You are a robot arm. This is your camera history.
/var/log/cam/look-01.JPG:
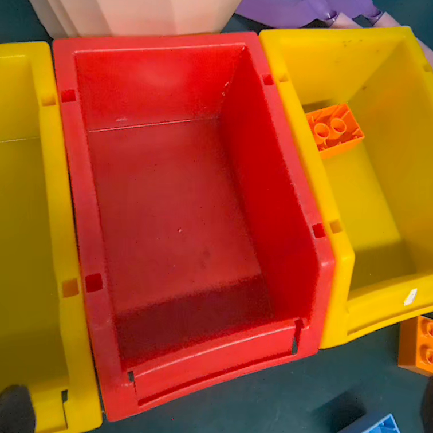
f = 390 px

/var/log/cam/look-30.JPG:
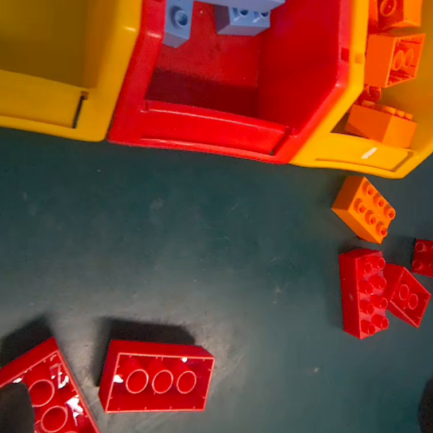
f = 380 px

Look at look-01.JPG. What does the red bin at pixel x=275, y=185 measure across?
Around 11.9 centimeters.

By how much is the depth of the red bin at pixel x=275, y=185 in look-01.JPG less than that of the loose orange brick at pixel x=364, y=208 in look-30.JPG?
8.1 centimeters.

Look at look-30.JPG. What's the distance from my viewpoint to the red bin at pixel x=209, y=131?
Around 21.9 centimeters.

